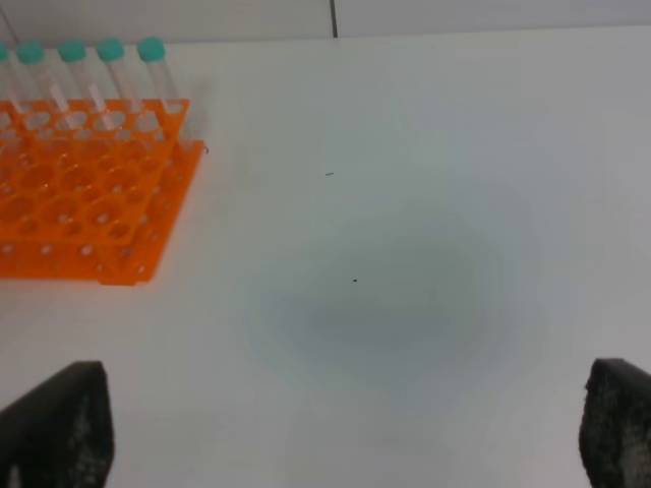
fingertip plane to the test tube rack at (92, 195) ... 366 millimetres
the test tube rack lateral offset from jaws ... left 185 millimetres
